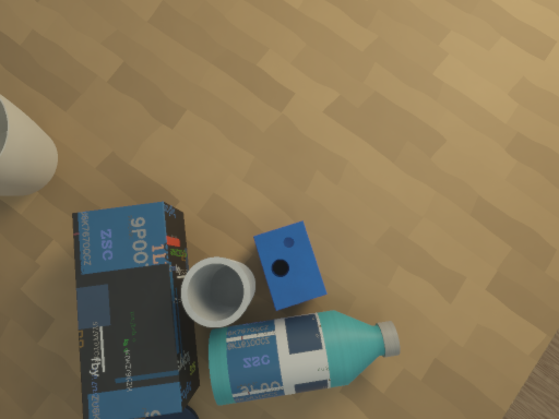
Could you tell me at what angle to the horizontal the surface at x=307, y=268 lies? 0°.
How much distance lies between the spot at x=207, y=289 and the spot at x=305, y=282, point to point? 102 millimetres.
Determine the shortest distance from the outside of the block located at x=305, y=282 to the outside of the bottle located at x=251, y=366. 11 millimetres.
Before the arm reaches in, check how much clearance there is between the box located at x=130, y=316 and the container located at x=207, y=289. 14 millimetres.
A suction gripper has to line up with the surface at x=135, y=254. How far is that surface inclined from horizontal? 0°.
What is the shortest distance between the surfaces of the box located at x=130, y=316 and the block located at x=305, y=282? 72 millimetres.
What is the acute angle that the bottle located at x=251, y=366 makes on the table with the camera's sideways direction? 9°.
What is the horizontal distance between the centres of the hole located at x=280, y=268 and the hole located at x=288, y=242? 23 millimetres.
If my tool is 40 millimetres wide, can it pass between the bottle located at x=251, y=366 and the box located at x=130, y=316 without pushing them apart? No.
